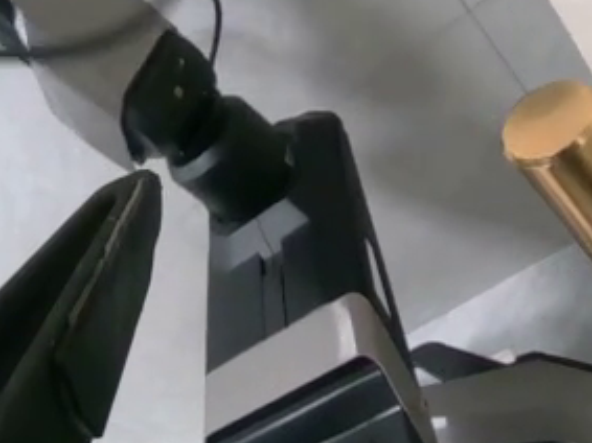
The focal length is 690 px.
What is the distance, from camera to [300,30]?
2.157 ft

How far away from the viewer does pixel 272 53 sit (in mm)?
676

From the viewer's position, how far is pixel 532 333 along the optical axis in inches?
34.17

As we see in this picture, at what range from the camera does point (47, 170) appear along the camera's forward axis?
67.6 cm

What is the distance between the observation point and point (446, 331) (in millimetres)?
982

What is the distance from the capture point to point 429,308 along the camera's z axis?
0.98 m

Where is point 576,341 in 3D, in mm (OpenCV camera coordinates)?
(347, 150, 820)

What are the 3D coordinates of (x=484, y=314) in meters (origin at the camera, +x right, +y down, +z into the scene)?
(0.266, 0.131, 0.946)

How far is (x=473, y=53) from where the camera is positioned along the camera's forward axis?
26.42 inches

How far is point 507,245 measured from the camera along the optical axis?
88.3cm

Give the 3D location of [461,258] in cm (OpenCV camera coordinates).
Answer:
(22.2, 4.9, 90.3)

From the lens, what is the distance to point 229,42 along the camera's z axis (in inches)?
26.40
